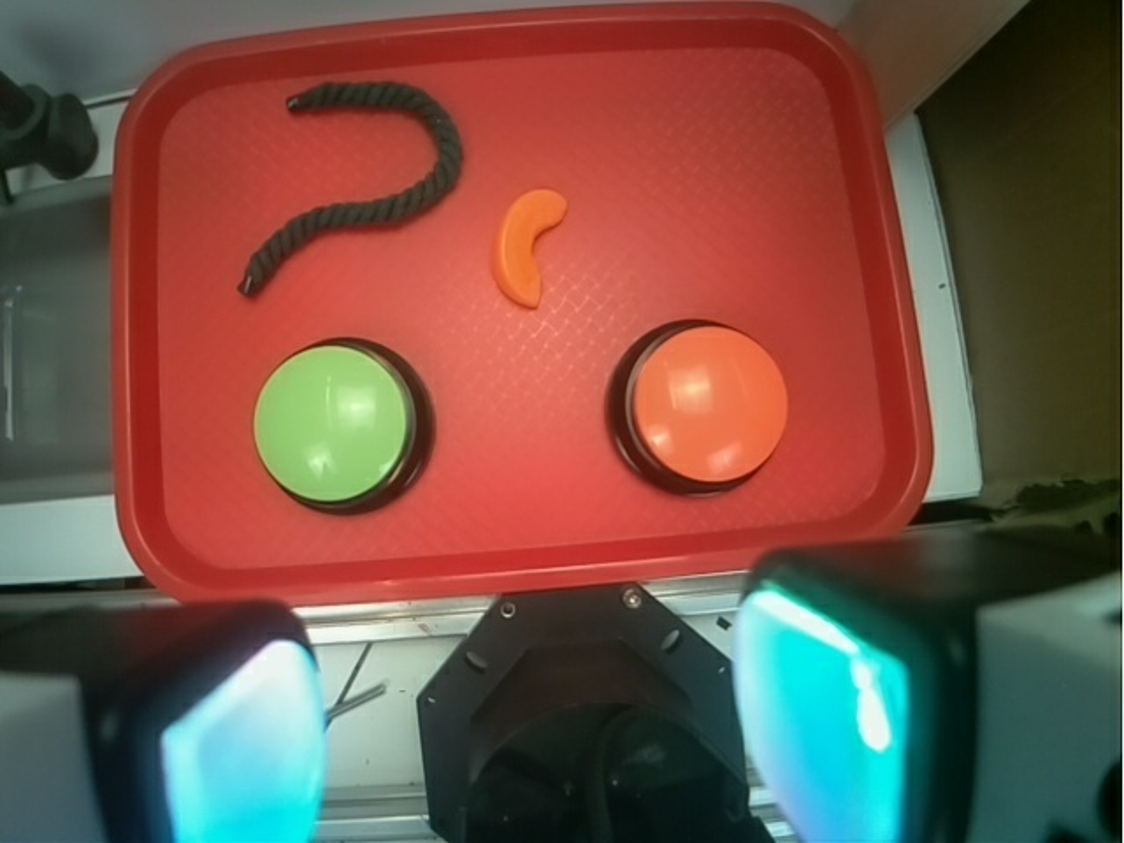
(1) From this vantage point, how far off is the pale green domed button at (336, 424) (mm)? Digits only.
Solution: 246
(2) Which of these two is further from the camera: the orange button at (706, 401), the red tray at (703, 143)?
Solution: red tray
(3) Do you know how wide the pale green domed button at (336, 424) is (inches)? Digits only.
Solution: 3.0
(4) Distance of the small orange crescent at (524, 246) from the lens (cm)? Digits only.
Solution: 28.0
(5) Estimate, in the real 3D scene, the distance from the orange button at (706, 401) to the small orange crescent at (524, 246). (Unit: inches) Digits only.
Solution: 4.5
